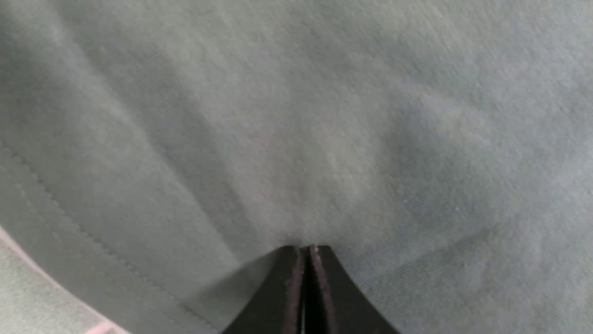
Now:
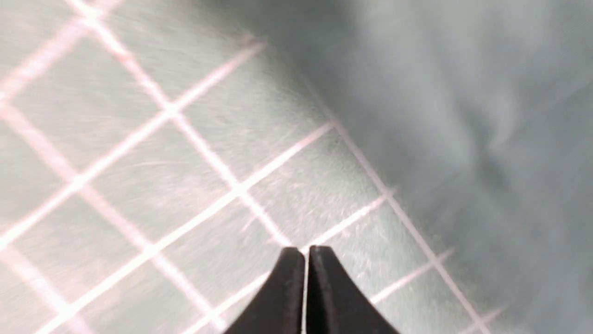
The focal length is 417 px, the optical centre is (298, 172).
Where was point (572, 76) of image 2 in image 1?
out of view
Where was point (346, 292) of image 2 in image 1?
on the gripper
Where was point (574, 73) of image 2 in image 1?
out of view
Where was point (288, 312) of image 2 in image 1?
on the gripper
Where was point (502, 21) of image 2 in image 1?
out of view
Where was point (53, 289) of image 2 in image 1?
out of view
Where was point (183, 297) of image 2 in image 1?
out of view
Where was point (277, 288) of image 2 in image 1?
on the gripper
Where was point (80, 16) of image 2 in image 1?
out of view
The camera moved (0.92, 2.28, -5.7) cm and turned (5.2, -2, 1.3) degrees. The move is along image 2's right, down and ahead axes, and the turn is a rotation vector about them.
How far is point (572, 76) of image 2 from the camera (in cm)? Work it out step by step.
Match in image 1: out of view, so can't triangulate
Estimated depth ≈ 15.6 cm
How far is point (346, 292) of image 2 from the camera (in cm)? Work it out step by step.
Match in image 1: it moves with the camera, so can't triangulate
Estimated depth ≈ 8.8 cm
